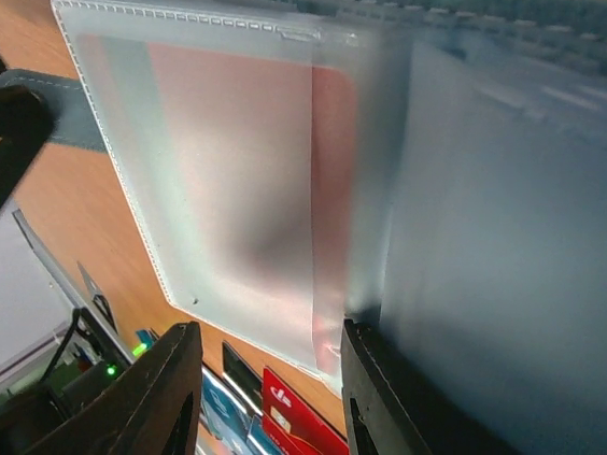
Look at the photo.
### Can you confirm the jaws are lined up with the red credit card seen at (299, 432) to within 3.6 cm?
no

### Depth to the red credit card seen at (299, 432), please.
approximately 16.1 cm

